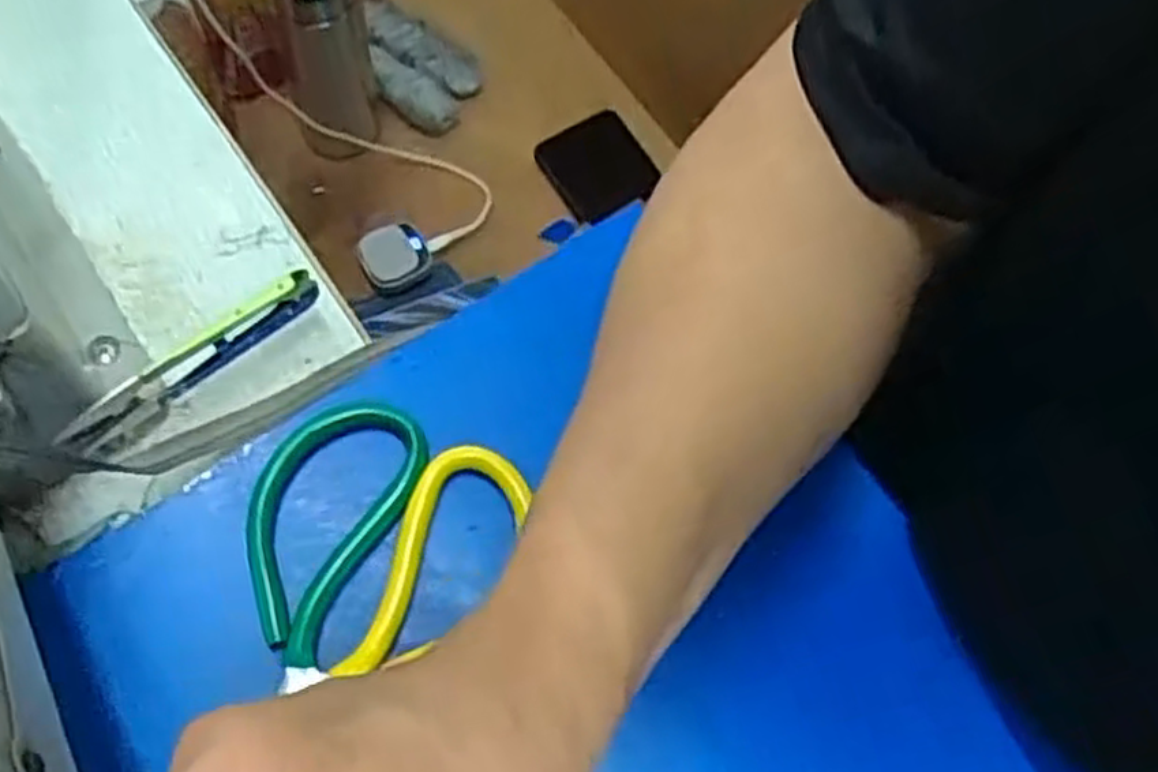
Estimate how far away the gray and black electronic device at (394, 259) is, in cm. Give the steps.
Opposite edges: (357, 259), (432, 259)
Physical size ≈ 6.4 cm
Size in the image = 432 − 357 = 75 px
Focal length ≈ 1020 px
Depth = focal length × physical size ÷ size in the image = 1020 × 6.4 ÷ 75 = 87.0 cm
